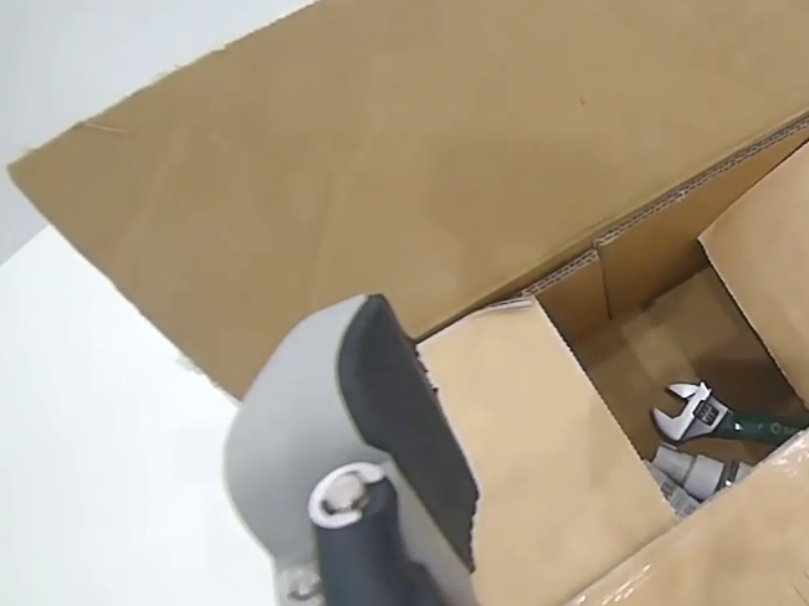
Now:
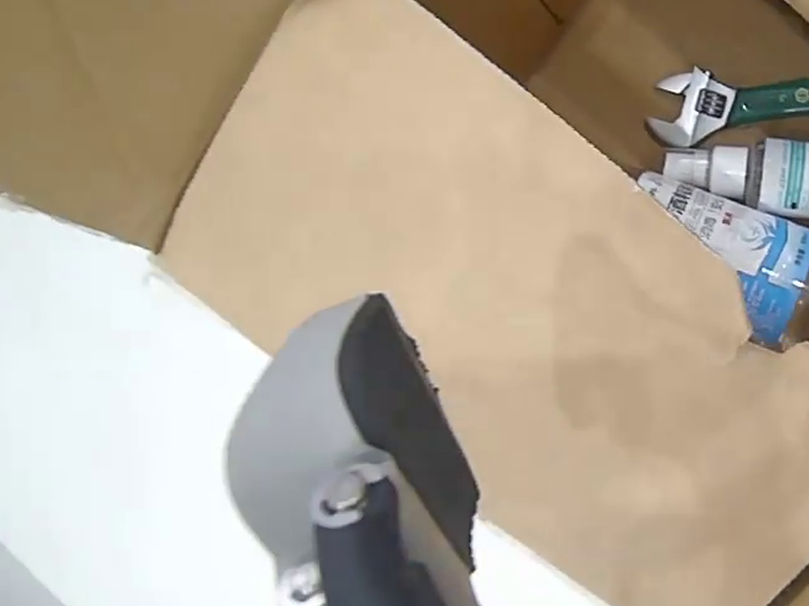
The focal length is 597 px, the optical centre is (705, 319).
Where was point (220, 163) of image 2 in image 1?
hidden
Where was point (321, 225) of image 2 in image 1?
hidden
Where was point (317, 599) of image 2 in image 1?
on the gripper
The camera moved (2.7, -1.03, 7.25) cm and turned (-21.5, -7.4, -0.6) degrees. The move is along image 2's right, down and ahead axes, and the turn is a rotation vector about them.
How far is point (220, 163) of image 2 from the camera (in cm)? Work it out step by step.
Same point in image 1: hidden, so can't triangulate
Depth ≈ 18.4 cm
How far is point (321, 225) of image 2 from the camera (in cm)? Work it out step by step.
Same point in image 1: hidden, so can't triangulate
Depth ≈ 18.4 cm
